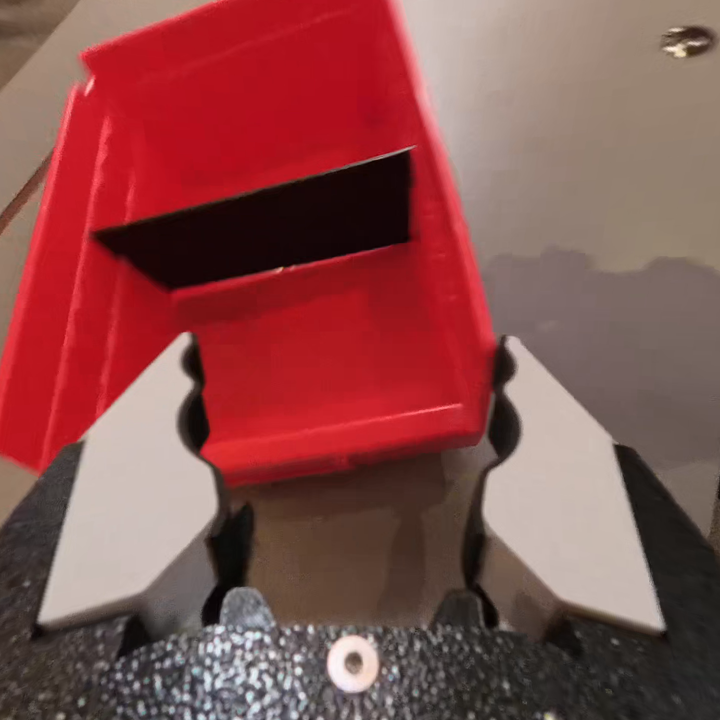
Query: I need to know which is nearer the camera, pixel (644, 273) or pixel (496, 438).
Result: Pixel (496, 438)
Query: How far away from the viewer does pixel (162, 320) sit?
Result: Roughly 29.5 centimeters
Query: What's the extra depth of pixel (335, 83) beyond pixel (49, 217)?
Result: Roughly 8.3 centimeters
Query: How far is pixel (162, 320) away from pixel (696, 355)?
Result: Roughly 32.9 centimeters
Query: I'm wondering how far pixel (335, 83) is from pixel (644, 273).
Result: Roughly 24.4 centimeters
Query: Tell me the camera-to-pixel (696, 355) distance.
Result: Roughly 23.0 centimeters
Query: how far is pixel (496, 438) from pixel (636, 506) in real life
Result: Roughly 2.6 centimeters
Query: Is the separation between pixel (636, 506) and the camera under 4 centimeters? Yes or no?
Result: No
